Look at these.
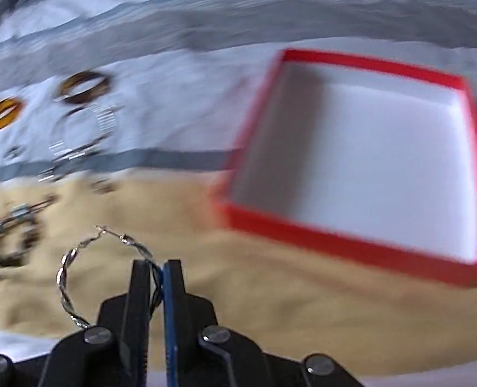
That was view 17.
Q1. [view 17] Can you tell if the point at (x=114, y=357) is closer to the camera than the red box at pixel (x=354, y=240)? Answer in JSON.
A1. {"result": true}

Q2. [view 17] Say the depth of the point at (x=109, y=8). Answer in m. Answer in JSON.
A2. {"result_m": 0.601}

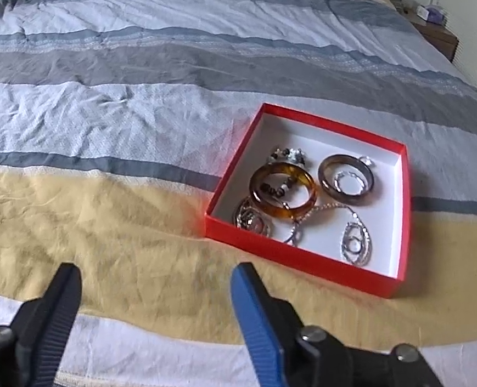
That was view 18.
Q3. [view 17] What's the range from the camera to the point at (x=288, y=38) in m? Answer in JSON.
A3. {"result_m": 0.414}

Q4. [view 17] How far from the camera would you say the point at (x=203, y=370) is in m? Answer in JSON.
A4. {"result_m": 0.072}

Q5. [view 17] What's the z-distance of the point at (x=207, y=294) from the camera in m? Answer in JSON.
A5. {"result_m": 0.222}

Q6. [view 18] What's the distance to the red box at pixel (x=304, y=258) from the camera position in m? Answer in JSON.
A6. {"result_m": 0.301}

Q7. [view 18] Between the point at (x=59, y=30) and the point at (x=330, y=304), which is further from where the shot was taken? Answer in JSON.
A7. {"result": "point at (x=59, y=30)"}

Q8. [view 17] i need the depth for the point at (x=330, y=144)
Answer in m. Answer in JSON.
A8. {"result_m": 0.302}

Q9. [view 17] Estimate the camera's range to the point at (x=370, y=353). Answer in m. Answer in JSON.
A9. {"result_m": 0.188}

